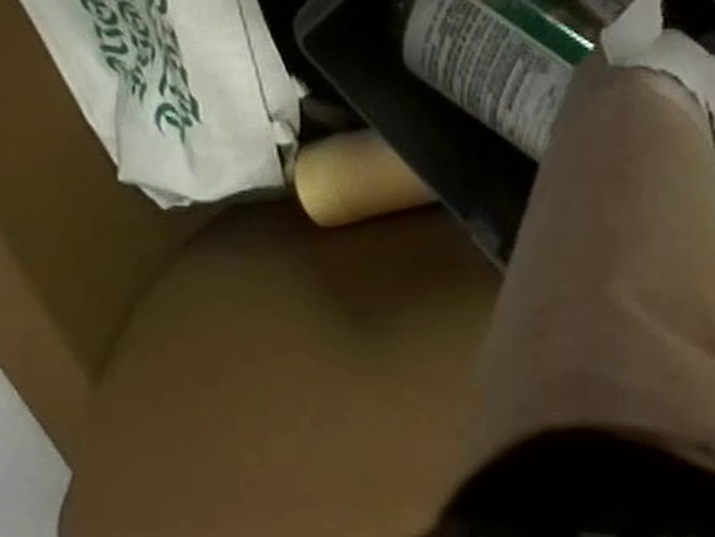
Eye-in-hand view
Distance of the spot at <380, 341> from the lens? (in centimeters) 110.2
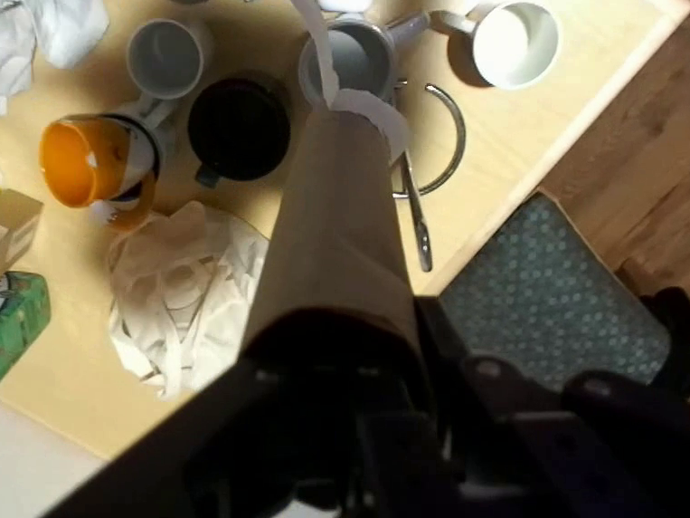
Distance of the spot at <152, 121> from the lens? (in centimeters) 67.3
